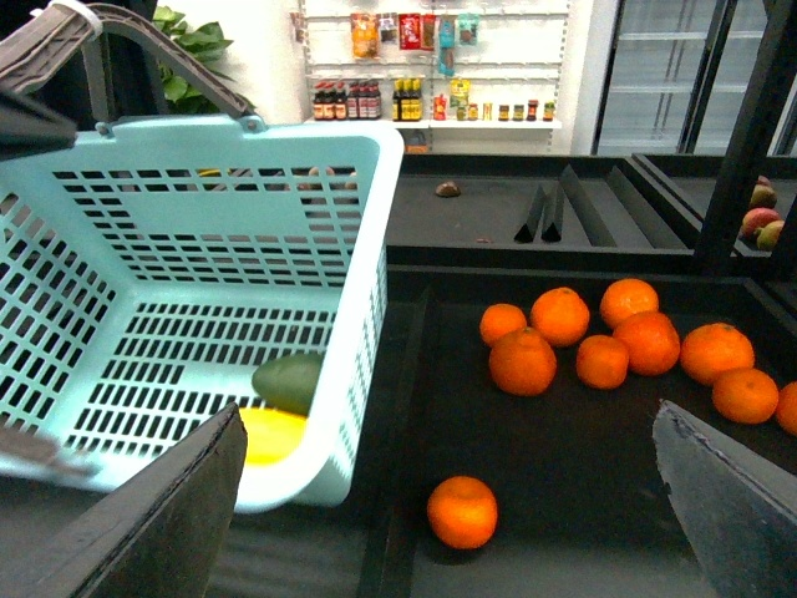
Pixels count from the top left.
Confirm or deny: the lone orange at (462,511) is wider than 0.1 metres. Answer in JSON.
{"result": false}

